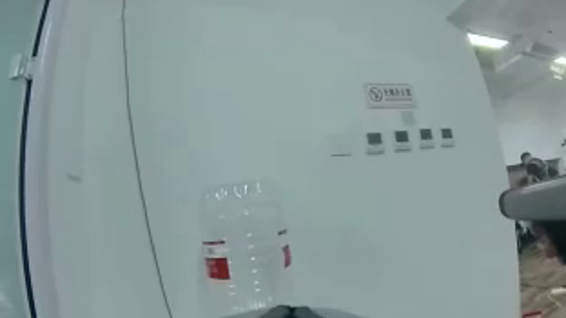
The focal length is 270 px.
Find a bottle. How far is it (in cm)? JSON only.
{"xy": [243, 248], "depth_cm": 66.7}
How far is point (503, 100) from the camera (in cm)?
358.2
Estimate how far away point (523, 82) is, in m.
3.53
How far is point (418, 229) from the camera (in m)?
1.07
